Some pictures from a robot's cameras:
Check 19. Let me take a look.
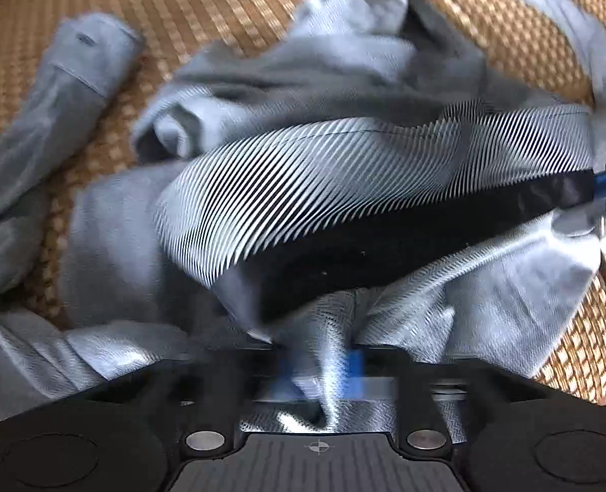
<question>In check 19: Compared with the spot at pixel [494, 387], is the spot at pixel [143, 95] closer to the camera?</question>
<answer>No</answer>
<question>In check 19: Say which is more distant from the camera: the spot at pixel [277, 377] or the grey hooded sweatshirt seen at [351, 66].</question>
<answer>The grey hooded sweatshirt seen at [351, 66]</answer>
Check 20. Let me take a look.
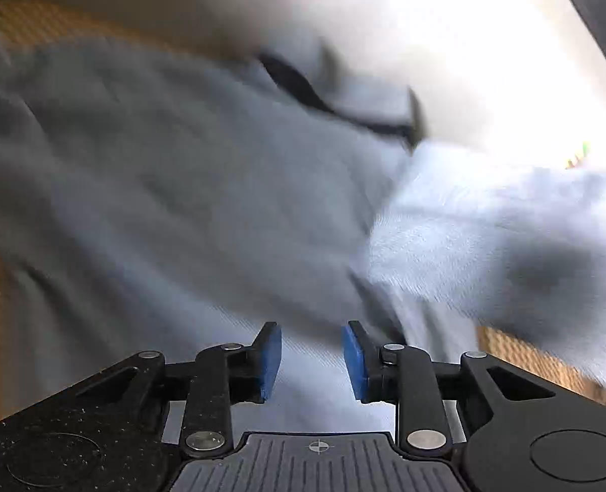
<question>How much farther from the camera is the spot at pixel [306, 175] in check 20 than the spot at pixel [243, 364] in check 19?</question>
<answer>20.8cm</answer>
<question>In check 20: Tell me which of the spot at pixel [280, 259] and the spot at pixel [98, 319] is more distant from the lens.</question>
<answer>The spot at pixel [280, 259]</answer>
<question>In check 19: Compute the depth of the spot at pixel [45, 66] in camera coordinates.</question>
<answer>18.1cm</answer>
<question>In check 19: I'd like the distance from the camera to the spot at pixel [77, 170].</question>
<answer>19.4cm</answer>
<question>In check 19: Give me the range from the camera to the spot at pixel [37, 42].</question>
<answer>20.8cm</answer>
